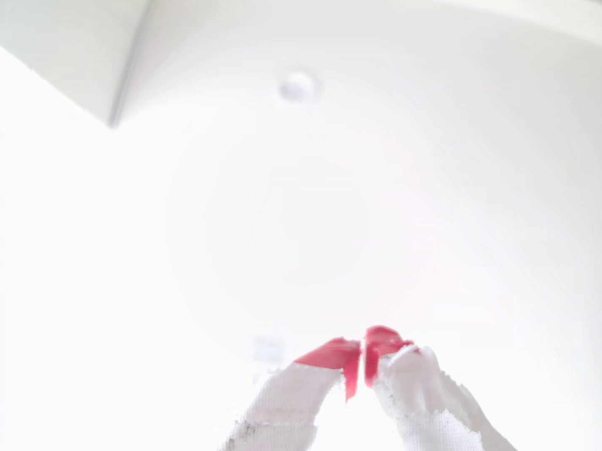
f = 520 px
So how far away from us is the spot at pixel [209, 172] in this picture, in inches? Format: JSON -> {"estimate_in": 17.6}
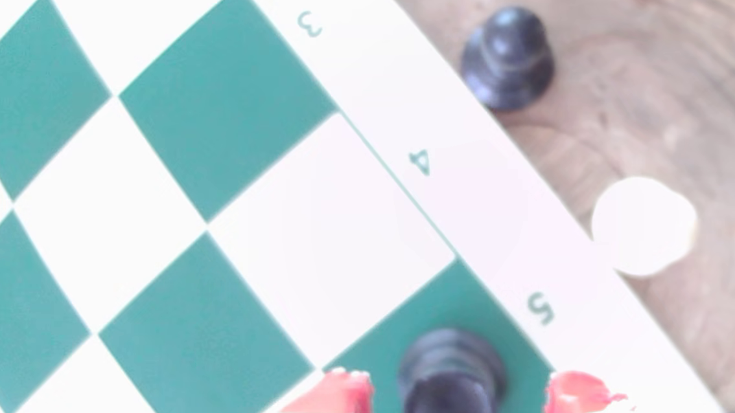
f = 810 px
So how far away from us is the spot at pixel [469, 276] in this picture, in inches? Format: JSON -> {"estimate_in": 6.2}
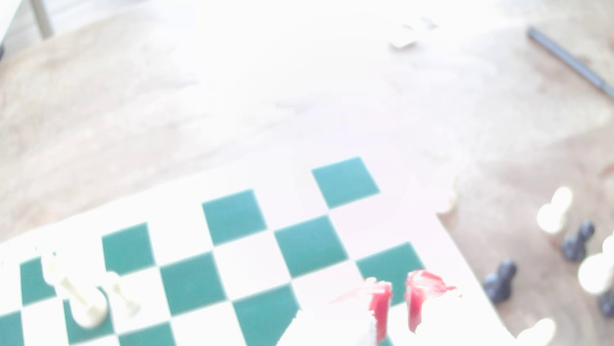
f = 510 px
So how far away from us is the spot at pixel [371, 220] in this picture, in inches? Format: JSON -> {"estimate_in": 12.1}
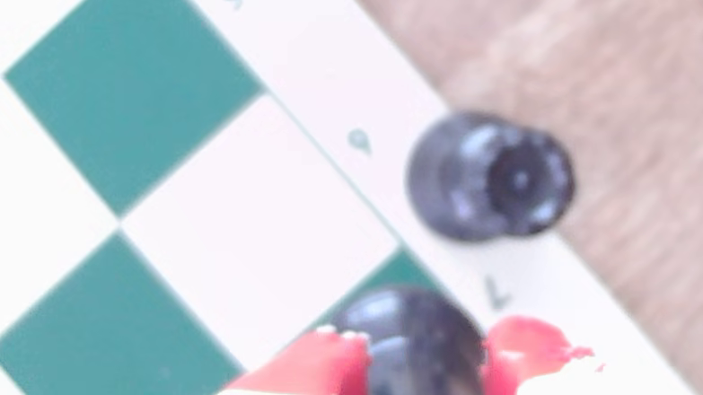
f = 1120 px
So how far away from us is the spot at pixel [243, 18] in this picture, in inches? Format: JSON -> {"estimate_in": 7.9}
